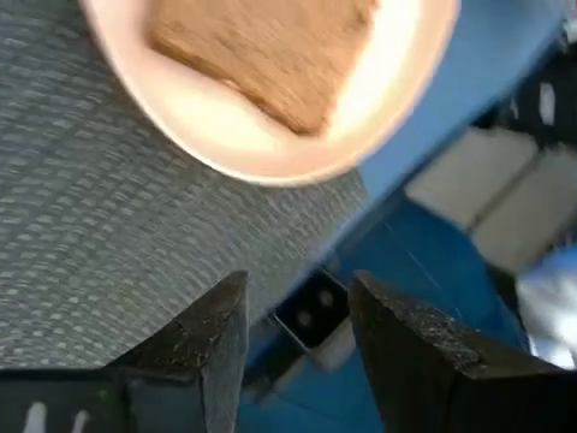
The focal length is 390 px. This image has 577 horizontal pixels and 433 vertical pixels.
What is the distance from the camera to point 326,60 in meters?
0.175

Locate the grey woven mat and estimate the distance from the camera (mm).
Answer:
(7,206), 137 mm

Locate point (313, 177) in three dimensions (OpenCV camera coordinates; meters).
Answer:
(0.012, -0.019, 0.190)

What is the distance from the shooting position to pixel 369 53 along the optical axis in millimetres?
196

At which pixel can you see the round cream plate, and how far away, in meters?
[235, 132], 0.174 meters

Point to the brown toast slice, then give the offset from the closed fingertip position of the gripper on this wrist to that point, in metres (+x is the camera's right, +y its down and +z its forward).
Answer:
[266,48], offset (-0.012, -0.088, 0.046)

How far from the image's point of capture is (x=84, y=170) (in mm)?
149

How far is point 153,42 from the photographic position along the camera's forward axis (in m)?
0.135

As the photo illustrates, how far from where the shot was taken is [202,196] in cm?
18.4

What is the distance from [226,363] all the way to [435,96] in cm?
22.8

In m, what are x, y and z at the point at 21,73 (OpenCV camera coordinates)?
(-0.091, -0.049, 0.126)

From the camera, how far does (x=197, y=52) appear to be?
0.141 m

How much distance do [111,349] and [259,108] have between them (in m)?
0.135

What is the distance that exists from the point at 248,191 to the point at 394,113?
0.085 m

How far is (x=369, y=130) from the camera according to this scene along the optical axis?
0.202 metres

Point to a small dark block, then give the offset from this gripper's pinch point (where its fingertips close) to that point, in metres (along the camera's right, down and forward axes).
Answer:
(310,315), offset (0.011, 0.044, 0.142)

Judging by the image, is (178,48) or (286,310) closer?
(178,48)

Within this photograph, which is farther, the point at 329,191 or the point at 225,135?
the point at 329,191

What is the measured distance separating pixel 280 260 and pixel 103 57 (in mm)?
141

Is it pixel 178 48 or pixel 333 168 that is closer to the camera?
pixel 178 48

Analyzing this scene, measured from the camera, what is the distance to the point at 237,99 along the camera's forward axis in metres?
0.167
